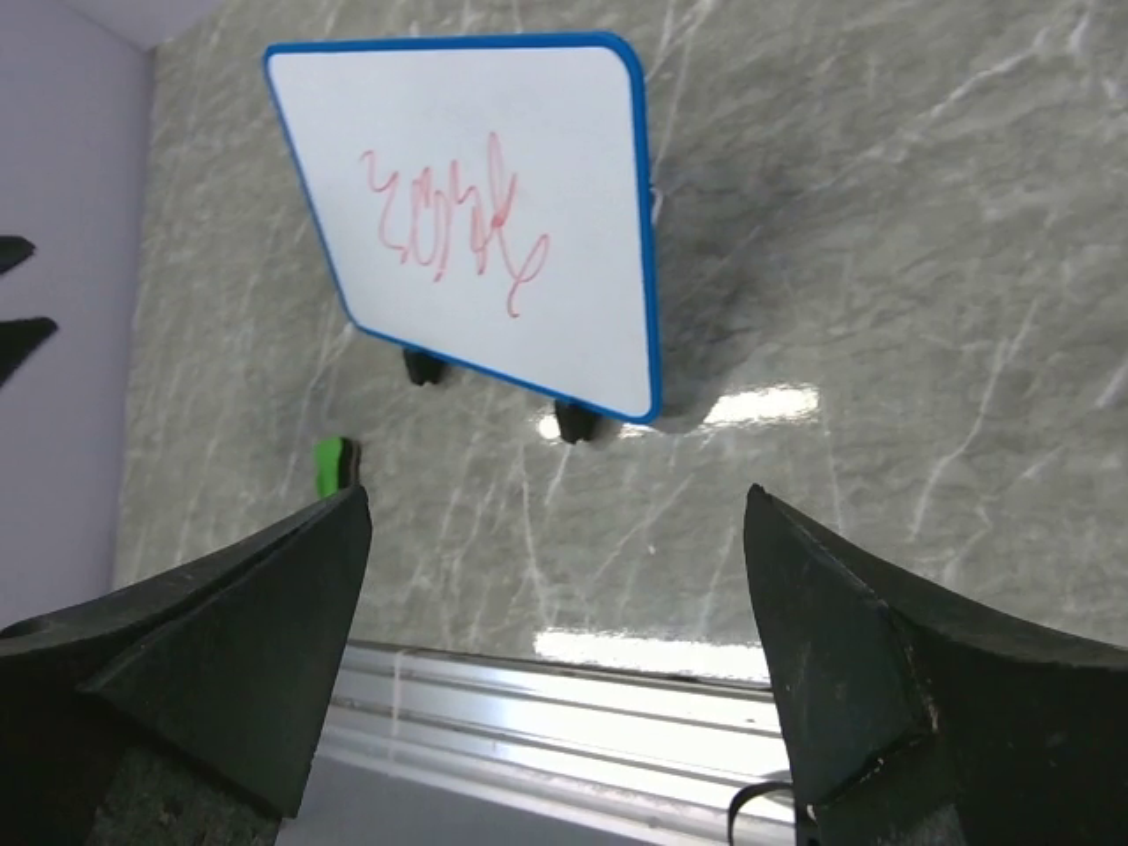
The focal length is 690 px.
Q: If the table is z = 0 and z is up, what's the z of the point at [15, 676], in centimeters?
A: approximately 36.5 centimetres
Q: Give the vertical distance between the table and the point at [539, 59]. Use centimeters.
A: approximately 15.2 centimetres
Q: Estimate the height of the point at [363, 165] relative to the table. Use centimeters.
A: approximately 11.1 centimetres
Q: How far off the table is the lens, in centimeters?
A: approximately 39.2 centimetres
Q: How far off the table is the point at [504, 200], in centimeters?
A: approximately 10.4 centimetres
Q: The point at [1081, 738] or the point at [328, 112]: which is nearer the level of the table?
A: the point at [328, 112]
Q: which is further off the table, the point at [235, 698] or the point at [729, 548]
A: the point at [235, 698]
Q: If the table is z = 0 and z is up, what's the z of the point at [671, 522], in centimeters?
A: approximately 0.0 centimetres
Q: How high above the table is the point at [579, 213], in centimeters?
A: approximately 10.4 centimetres
